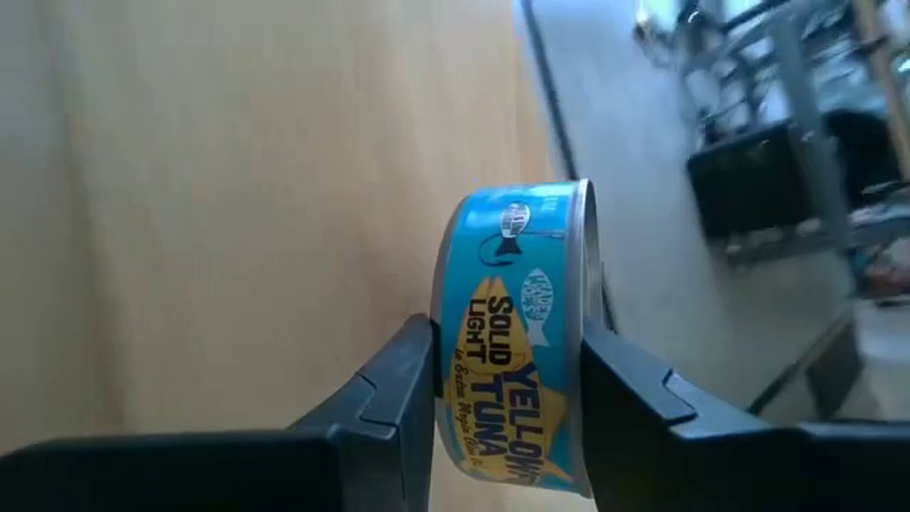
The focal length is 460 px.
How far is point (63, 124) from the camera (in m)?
0.119
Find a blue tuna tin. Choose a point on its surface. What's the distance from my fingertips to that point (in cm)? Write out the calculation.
Where the fingertips would meet: pixel (509, 336), depth: about 10.9 cm
Blue tuna tin: pixel (518, 339), depth: about 9.2 cm
Ahead = object depth - fingertip depth = 9.2 - 10.9 = -1.7 cm
Right of the fingertips: about 0.0 cm
Down from the fingertips: about -0.2 cm
Total distance = sqrt(ahead^2 + right^2 + down^2) = sqrt((-1.7)^2 + 0.0^2 + (-0.2)^2) = 1.7 cm
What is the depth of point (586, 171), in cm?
190.5
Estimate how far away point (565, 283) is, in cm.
9.2
